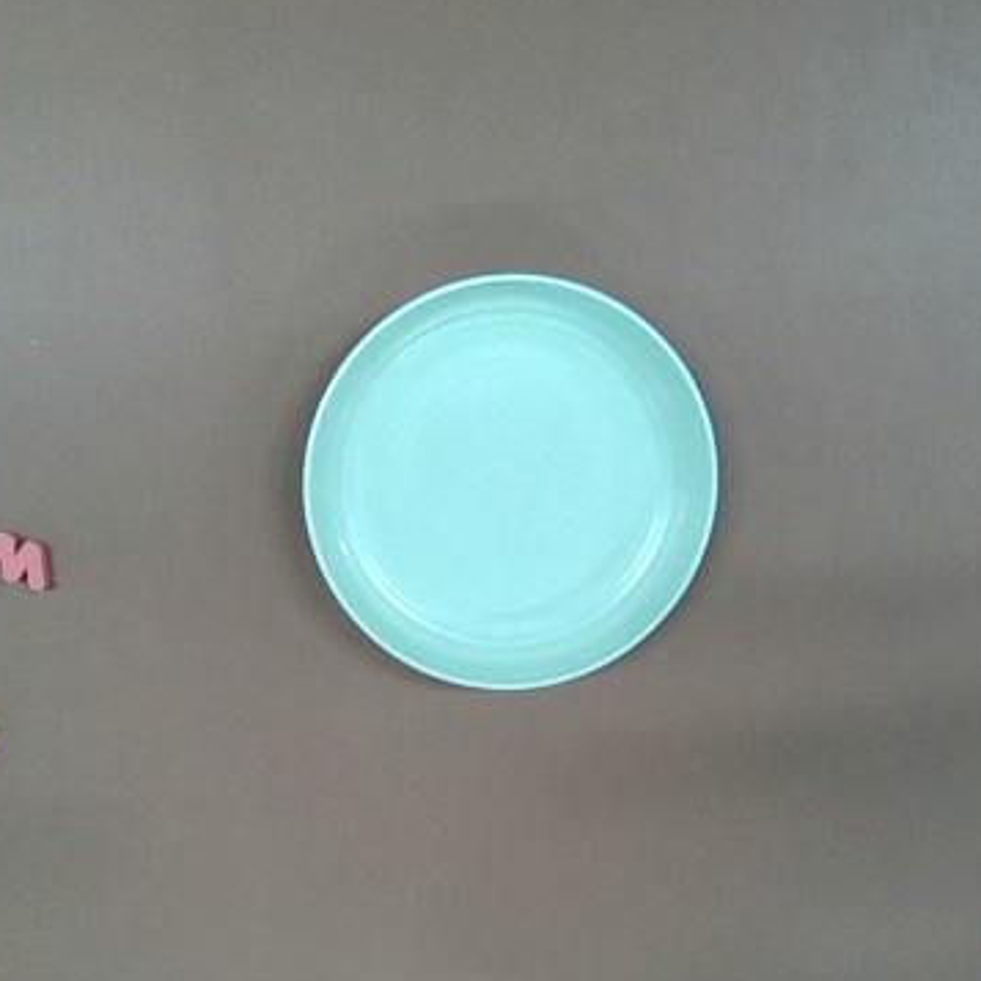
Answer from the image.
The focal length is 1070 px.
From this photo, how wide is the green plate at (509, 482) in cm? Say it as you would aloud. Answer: twenty centimetres
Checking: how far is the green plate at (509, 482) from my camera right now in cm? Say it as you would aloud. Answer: fifty-three centimetres
